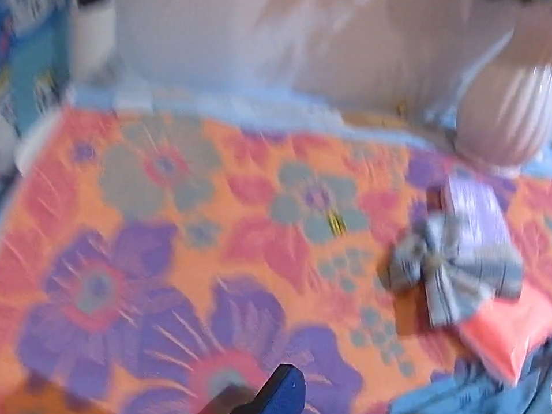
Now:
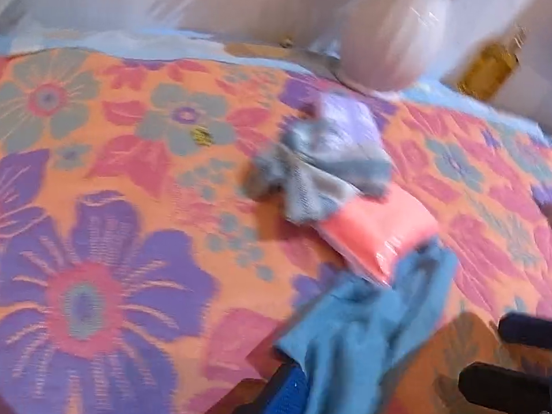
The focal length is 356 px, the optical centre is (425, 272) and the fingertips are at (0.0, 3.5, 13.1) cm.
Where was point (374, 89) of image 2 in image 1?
[493, 163]
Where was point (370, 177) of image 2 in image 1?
[505, 280]
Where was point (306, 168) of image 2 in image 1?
[446, 268]
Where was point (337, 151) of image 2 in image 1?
[473, 251]
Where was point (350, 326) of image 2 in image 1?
out of view
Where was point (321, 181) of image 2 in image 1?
[460, 283]
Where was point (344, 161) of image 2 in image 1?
[481, 263]
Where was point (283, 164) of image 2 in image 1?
[422, 262]
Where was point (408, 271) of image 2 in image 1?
[531, 367]
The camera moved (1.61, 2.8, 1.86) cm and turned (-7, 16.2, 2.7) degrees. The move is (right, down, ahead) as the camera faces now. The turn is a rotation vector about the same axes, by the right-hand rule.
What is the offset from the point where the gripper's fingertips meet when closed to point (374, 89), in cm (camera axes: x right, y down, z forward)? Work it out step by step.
In image 1: (493, 163)
Lens distortion: too large to triangulate
Depth ≈ 29.6 cm
Right of the camera ≈ -4.8 cm
Down from the camera ≈ -17.0 cm
Offset = (right, down, depth) - fingertips = (-4.8, -17.0, 29.6) - (0.0, 3.5, 13.1) = (-4.8, -20.5, 16.5) cm
If I closed now, would that point be between the fingertips? no
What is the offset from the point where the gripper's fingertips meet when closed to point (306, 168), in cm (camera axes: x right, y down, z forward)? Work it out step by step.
In image 1: (446, 268)
Lens distortion: too large to triangulate
Depth ≈ 16.2 cm
Right of the camera ≈ -5.8 cm
Down from the camera ≈ -5.1 cm
Offset = (right, down, depth) - fingertips = (-5.8, -5.1, 16.2) - (0.0, 3.5, 13.1) = (-5.8, -8.6, 3.1) cm
If I closed now, would that point be between the fingertips? no
